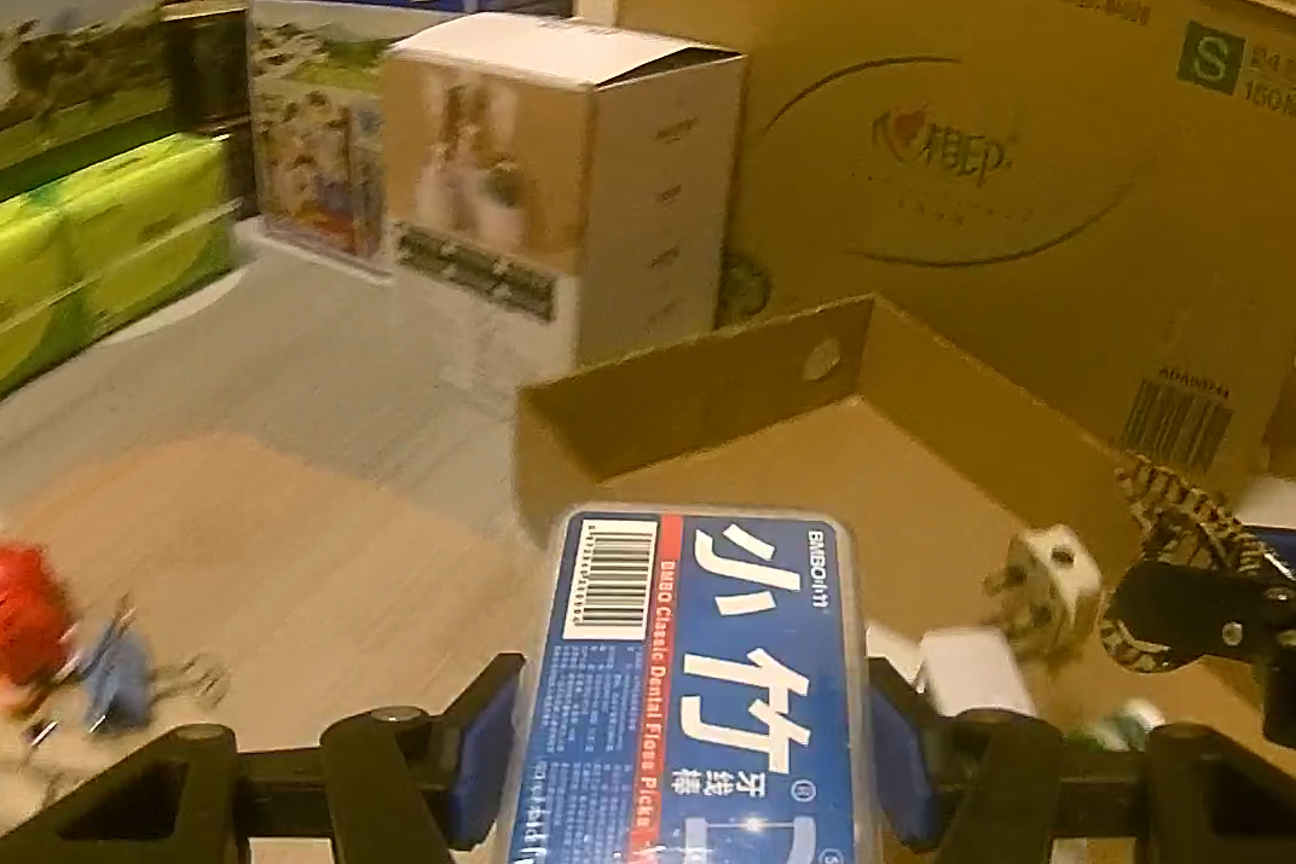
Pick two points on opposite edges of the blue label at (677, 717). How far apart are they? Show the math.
True size ≈ 4.5 cm
Endpoints: (530, 712), (852, 723)
Size in the image = √((852 − 530)² + (723 − 712)²) = 322 px
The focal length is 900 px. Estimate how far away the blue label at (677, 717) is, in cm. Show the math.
Distance = focal length × true size / size in the image = 900 × 4.5 / 322 = 12.6 cm
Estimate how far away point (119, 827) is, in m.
0.072
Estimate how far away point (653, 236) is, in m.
0.425
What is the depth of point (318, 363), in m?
0.482
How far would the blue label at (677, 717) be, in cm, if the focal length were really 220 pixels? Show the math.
Distance = focal length × true size / size in the image = 220 × 4.5 / 322 = 3.1 cm
